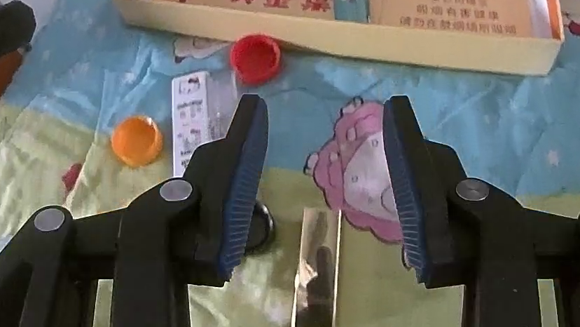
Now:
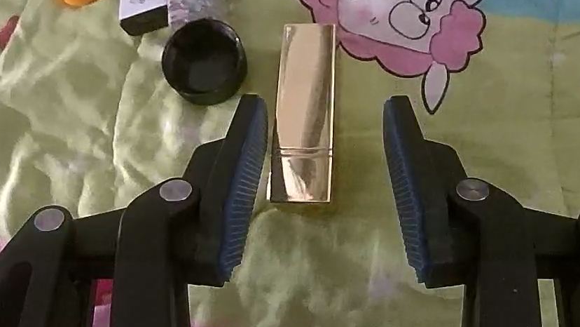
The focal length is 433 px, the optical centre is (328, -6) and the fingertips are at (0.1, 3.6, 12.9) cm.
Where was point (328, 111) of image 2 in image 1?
[335, 261]
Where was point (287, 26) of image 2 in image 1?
[306, 207]
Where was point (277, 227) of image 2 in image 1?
out of view
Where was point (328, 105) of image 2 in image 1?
[335, 258]
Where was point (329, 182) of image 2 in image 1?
[334, 310]
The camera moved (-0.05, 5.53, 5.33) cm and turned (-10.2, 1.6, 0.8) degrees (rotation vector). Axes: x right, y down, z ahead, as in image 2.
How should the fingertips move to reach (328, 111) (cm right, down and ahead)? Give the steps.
Match in image 1: (335, 261)
Lens distortion: too large to triangulate
Depth by eye ≈ 12.5 cm
Right of the camera = (x − centre x) × depth / focal length = (328 − 328) × 12.5 / 433 = 0.0 cm
Down from the camera = (y − centre y) × depth / focal length = (111 − (-6)) × 12.5 / 433 = 3.4 cm
Offset = (right, down, depth) − fingertips = (0.0, 3.4, 12.5) − (0.1, 3.6, 12.9) = (-0.1, -0.2, -0.4) cm
Would closing now pinch that exact spot? yes
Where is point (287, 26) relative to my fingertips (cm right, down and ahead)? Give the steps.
Match in image 1: (306, 207)
Lens distortion: too large to triangulate
Depth by eye ≈ 14.4 cm
Right of the camera = (x − centre x) × depth / focal length = (287 − 328) × 14.4 / 433 = -1.4 cm
Down from the camera = (y − centre y) × depth / focal length = (26 − (-6)) × 14.4 / 433 = 1.1 cm
Offset = (right, down, depth) − fingertips = (-1.4, 1.1, 14.4) − (0.1, 3.6, 12.9) = (-1.5, -2.5, 1.5) cm
Would closing now pinch that exact spot? no
